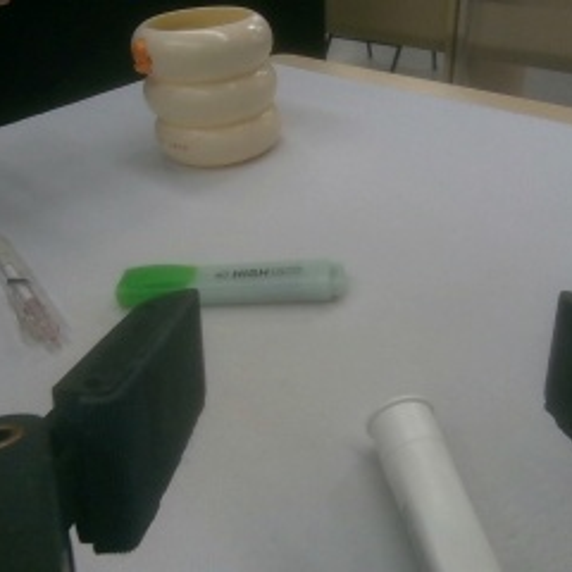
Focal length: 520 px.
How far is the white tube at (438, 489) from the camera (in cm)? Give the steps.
True size ≈ 2.2 cm
Opposite edges: (398, 506), (462, 479)
Apparent size = sqrt((462 - 398)^2 + (506 - 479)^2) = 69 px
Depth = focal length * true size / apparent size = 520 * 2.2 / 69 = 16.6 cm
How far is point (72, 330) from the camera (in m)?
0.27
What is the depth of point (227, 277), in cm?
27.5
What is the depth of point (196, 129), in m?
0.39
